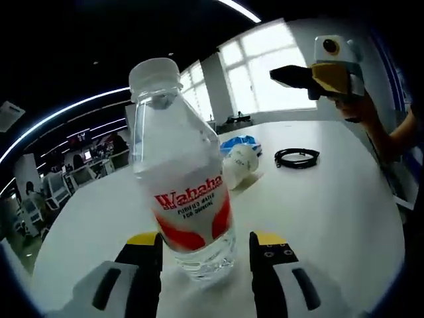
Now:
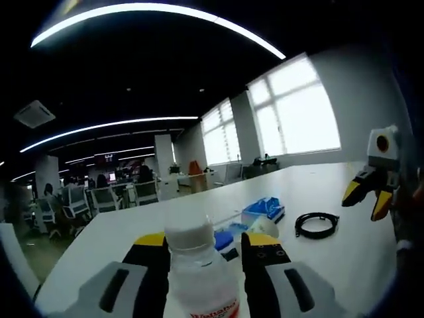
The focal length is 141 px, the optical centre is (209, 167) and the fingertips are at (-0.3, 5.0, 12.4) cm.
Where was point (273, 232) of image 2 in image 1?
[253, 159]
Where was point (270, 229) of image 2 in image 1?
[249, 155]
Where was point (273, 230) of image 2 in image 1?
[252, 157]
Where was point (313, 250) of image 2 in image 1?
[296, 178]
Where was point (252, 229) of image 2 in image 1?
[230, 154]
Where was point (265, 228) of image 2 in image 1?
[244, 153]
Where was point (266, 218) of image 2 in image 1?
[243, 146]
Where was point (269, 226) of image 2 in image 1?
[248, 152]
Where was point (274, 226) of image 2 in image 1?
[253, 153]
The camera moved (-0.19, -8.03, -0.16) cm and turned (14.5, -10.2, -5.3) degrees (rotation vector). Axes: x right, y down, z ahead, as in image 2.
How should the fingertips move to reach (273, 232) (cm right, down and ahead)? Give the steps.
In image 1: (253, 159)
Lens distortion: too large to triangulate
Estimated depth: about 25.1 cm
Right of the camera: about 13.5 cm
Down from the camera: about 13.7 cm
From the fingertips = (right, down, depth) - fingertips = (13.5, 13.7, 25.1) - (-0.3, 5.0, 12.4) = (13.8, 8.7, 12.7) cm
If I closed now, would that point be between the fingertips? no
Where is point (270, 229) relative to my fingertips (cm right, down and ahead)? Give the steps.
In image 1: (249, 155)
Lens distortion: too large to triangulate
Estimated depth: about 25.5 cm
Right of the camera: about 12.8 cm
Down from the camera: about 13.0 cm
From the fingertips = (right, down, depth) - fingertips = (12.8, 13.0, 25.5) - (-0.3, 5.0, 12.4) = (13.1, 8.0, 13.1) cm
If I closed now, would that point be between the fingertips? no
